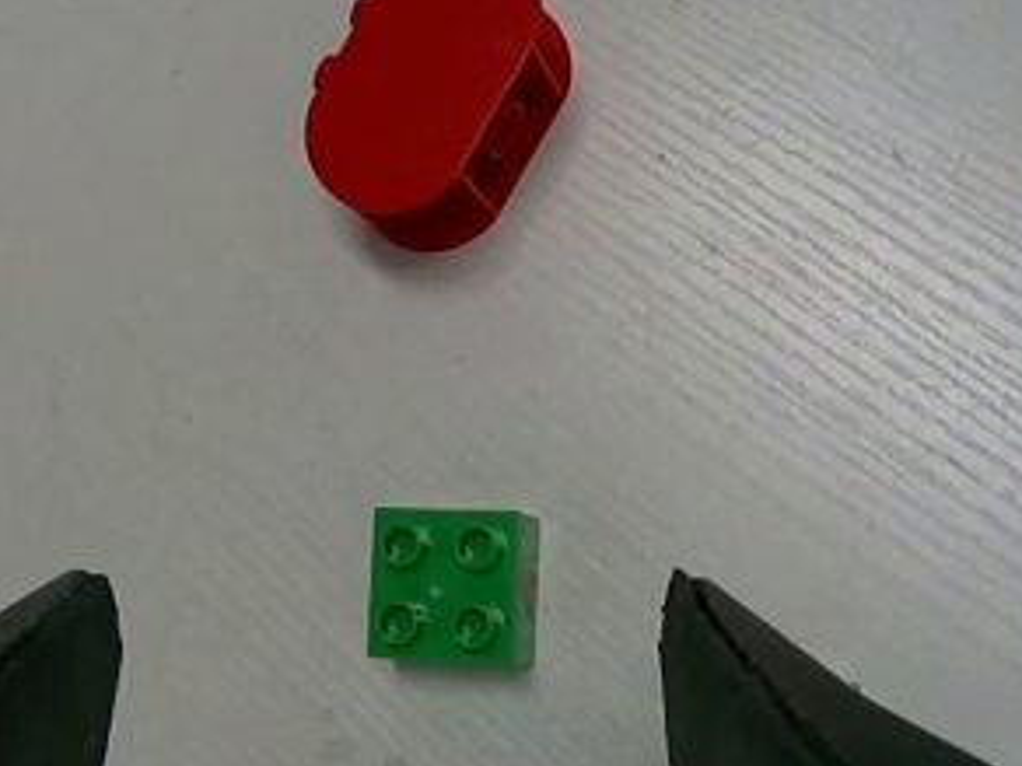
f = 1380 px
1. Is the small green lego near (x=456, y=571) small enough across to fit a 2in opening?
Yes
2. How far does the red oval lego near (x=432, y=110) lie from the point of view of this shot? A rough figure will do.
11in
